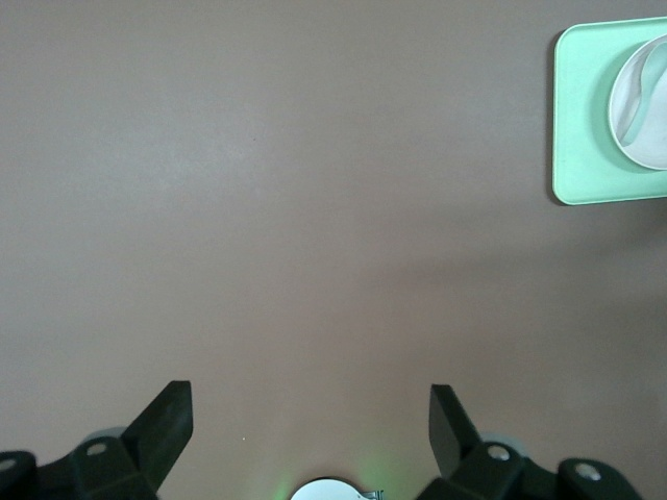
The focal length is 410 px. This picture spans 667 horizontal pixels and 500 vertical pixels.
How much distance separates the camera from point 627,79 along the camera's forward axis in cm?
59.6

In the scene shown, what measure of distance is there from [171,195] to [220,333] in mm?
239

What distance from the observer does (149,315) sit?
2.188ft

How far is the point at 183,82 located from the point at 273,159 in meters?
0.17

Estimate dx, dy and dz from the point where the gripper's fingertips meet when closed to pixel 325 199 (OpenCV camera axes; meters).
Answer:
(-0.007, -0.149, 0.476)

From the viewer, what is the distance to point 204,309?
0.67 meters

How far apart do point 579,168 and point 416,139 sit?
26.6cm

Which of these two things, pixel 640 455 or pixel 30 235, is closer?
pixel 30 235

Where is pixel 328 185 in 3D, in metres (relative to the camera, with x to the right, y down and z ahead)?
(-0.013, -0.108, 0.636)

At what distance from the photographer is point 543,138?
2.070 ft

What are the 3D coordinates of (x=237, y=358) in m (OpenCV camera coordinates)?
(-0.169, 0.177, 0.685)

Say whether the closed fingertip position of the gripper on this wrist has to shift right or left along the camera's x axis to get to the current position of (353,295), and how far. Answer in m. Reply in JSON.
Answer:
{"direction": "right", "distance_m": 0.038}

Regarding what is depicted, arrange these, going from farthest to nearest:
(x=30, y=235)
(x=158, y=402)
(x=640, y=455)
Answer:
(x=640, y=455), (x=30, y=235), (x=158, y=402)

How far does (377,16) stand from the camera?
592mm

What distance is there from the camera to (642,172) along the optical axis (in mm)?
638

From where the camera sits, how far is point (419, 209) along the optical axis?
2.122ft

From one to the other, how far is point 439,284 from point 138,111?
54.5 centimetres

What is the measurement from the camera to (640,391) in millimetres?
716

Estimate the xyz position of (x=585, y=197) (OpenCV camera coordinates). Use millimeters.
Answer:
(399, -92, 644)

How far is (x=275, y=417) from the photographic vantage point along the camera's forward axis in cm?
70.6

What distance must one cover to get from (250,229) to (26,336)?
420mm

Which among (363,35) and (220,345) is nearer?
(363,35)

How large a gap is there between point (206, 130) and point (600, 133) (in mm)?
612

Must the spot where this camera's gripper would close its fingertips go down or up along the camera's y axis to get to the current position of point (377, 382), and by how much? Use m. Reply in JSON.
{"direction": "down", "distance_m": 0.160}

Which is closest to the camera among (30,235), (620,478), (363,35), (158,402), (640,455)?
(620,478)

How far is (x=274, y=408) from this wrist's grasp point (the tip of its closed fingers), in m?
0.59

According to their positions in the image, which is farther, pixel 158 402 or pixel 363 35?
pixel 363 35
